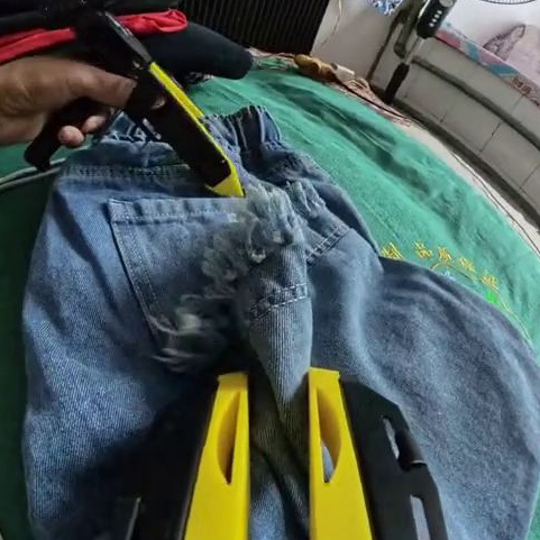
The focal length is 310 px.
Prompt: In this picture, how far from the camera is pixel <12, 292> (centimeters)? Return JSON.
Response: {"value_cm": 20.9}

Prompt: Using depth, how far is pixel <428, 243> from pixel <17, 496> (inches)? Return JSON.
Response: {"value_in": 19.8}

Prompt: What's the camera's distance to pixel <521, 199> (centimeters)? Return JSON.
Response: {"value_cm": 119.6}

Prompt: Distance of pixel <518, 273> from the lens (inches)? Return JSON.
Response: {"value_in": 16.9}

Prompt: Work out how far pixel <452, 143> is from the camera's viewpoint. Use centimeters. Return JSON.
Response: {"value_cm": 140.9}

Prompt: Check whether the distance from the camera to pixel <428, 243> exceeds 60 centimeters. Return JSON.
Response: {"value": false}

